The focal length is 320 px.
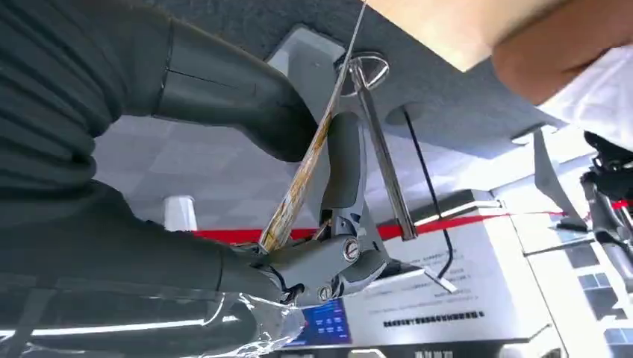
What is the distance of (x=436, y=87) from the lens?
6.892ft

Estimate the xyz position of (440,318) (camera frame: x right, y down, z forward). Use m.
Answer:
(1.959, 2.194, 5.115)

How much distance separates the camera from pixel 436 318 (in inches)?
203.08

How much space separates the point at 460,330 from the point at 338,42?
192.64 inches

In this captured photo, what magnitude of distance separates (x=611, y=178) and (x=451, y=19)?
1540 mm

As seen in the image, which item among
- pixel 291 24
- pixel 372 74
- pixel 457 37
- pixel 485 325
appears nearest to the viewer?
pixel 457 37

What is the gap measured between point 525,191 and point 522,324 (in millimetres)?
2091

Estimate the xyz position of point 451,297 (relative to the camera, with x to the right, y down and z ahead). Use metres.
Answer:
(2.111, 1.816, 5.028)

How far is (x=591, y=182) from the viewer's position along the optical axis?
155.0 cm

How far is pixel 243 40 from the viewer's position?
1.340 metres

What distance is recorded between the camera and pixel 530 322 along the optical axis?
4402 mm

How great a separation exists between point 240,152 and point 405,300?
455.0 centimetres

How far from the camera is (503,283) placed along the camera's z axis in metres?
4.513

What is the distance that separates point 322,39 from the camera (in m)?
1.403

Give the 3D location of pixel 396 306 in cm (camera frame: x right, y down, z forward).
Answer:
(142.7, 223.9, 576.8)

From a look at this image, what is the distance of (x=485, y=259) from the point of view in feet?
15.550

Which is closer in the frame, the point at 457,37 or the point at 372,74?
the point at 457,37

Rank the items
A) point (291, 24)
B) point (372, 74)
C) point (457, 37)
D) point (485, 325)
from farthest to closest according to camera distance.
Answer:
point (485, 325) → point (372, 74) → point (291, 24) → point (457, 37)

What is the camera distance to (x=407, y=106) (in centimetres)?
223.8

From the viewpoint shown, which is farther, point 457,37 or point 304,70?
point 304,70

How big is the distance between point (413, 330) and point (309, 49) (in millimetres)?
5334

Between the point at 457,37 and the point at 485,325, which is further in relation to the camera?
the point at 485,325

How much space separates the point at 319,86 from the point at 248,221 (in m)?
2.823
